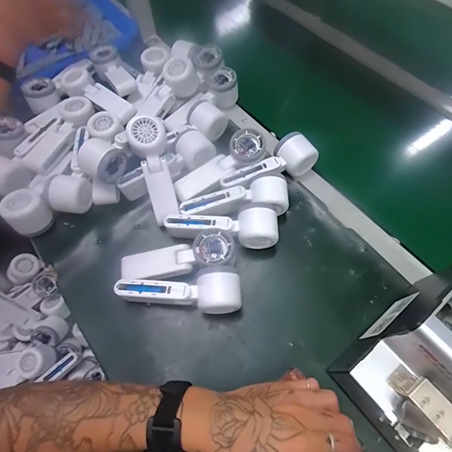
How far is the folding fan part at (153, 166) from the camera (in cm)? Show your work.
Opposite edges: (143, 115), (162, 225)
Physical span ≈ 17.5 cm
Apparent span = √((162 − 143)² + (225 − 115)²) = 112 px
Focal length ≈ 290 px
Depth = focal length × physical span / apparent span = 290 × 17.5 / 112 = 45.3 cm
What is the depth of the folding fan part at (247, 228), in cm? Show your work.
Opposite edges: (164, 226), (278, 226)
Physical span ≈ 17.2 cm
Apparent span = 278 − 164 = 114 px
Depth = focal length × physical span / apparent span = 290 × 17.2 / 114 = 43.8 cm
